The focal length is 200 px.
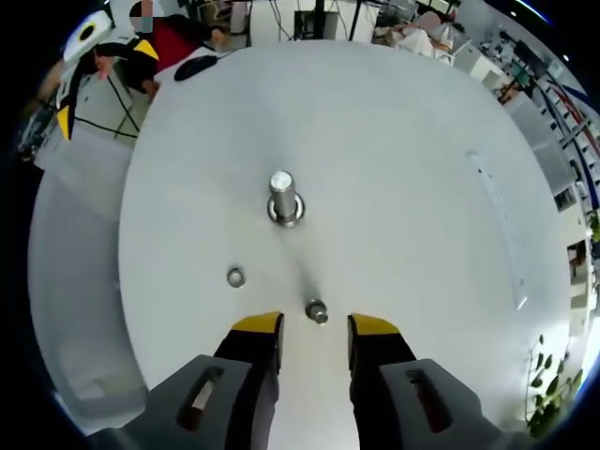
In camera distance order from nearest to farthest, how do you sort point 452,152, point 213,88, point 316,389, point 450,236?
point 316,389 → point 450,236 → point 452,152 → point 213,88

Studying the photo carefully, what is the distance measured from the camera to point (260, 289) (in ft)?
0.592

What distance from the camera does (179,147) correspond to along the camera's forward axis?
22.8 centimetres

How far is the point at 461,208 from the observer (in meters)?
0.217

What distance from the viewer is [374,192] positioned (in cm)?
21.5

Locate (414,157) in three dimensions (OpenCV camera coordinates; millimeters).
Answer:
(150, -101, 236)

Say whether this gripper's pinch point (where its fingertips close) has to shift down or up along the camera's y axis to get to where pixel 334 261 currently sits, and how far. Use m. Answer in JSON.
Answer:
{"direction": "up", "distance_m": 0.031}

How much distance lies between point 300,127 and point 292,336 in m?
0.245

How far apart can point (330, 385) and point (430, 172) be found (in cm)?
28.8

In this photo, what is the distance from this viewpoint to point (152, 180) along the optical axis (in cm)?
21.2

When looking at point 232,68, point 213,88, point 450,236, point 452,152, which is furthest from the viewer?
point 232,68

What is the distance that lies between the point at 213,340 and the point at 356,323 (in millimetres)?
155

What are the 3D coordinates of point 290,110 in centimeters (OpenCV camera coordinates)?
(-2.5, -17.2, 25.0)

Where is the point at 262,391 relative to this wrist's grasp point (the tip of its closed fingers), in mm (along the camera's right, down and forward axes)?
(-20, -2, -72)

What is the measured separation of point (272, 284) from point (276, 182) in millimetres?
97

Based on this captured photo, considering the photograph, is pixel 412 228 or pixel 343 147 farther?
pixel 343 147

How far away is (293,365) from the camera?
0.160 meters

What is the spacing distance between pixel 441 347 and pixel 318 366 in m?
0.147

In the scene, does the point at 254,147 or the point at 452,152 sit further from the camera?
the point at 452,152

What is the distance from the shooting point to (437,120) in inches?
10.64

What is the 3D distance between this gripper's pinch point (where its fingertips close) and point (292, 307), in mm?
56

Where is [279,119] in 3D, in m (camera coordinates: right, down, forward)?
(-0.038, -0.151, 0.243)

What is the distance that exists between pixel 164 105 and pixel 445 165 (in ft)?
1.702

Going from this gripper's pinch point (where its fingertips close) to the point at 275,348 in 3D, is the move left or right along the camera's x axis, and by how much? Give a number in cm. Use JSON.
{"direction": "left", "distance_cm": 1.8}

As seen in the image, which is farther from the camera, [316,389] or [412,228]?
[412,228]

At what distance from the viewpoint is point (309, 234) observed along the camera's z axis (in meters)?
0.198

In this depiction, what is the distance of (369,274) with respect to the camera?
0.618 ft
